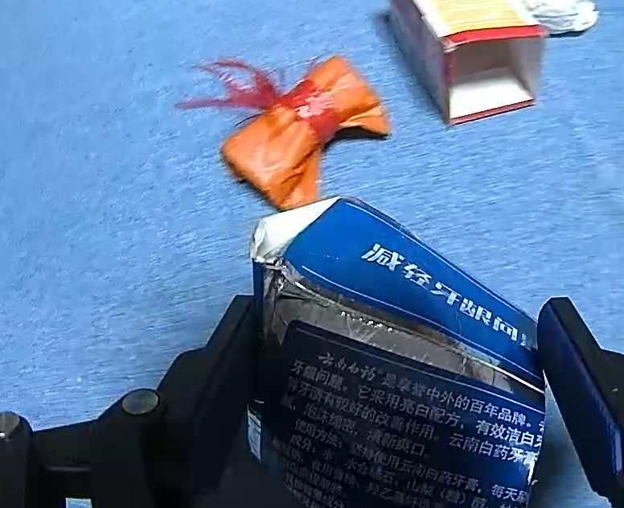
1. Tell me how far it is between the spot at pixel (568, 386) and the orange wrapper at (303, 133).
14.0 centimetres
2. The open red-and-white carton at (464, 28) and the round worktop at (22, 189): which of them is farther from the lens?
the round worktop
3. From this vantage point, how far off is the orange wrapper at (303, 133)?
19.4 centimetres
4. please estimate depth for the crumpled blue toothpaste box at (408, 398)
10.1 centimetres
